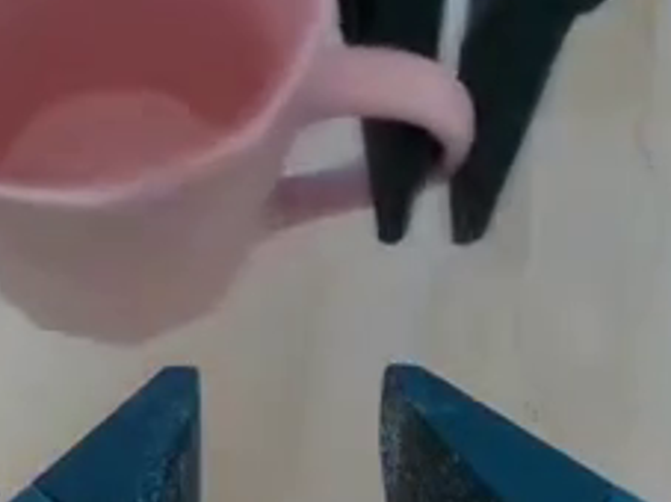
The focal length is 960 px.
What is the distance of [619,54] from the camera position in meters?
0.578

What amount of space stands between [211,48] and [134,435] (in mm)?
120

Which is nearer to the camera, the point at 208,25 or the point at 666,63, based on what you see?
the point at 208,25

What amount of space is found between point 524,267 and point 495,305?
2.9cm

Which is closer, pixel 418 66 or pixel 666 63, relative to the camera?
pixel 418 66

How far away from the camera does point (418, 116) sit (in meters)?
0.174

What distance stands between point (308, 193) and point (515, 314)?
30.0 centimetres

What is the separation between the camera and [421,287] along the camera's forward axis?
0.463 m

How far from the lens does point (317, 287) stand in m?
0.449

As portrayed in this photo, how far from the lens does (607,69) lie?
22.43 inches

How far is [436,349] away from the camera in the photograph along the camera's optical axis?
1.472 feet

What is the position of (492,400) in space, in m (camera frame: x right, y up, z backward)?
(0.067, -0.066, -0.443)

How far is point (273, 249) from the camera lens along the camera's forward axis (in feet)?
1.486

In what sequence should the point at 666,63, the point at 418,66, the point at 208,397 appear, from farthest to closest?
the point at 666,63
the point at 208,397
the point at 418,66

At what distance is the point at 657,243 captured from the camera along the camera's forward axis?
513mm

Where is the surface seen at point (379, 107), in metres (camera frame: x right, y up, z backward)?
(0.007, 0.025, -0.169)

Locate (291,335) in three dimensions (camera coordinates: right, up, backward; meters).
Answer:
(-0.022, -0.038, -0.433)

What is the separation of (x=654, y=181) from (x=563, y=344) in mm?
121

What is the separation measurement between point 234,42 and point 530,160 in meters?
0.356

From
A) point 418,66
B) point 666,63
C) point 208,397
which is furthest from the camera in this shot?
point 666,63

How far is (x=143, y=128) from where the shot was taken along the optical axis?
0.652ft

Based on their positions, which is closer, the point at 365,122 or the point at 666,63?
the point at 365,122

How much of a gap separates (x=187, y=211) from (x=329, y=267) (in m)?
0.313
